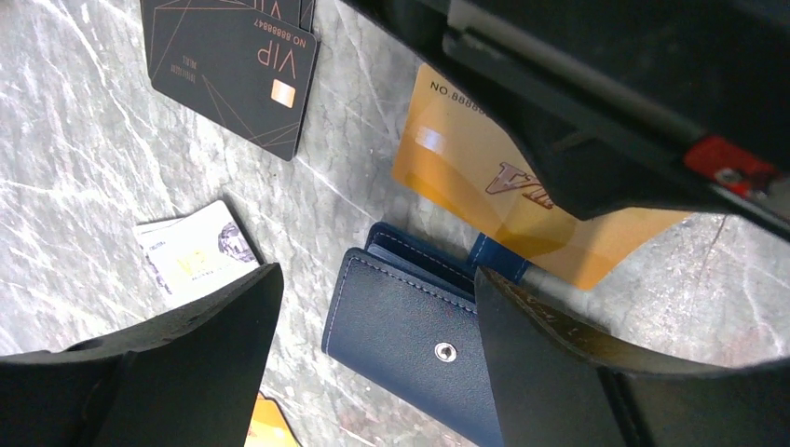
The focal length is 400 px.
(1) Which side would I find the thin orange-gold card located at (462, 165) on relative to my fingers, left or right?
Solution: right
(2) How far ahead of the fingertips, in the direction they point, is the thin orange-gold card located at (462, 165)?
Solution: 22 mm
(3) gap between jaw tips and the wallet?
Solution: 33 mm
(4) Euclidean distance, fingertips → the black card located at (231, 58)?
Solution: 110 mm
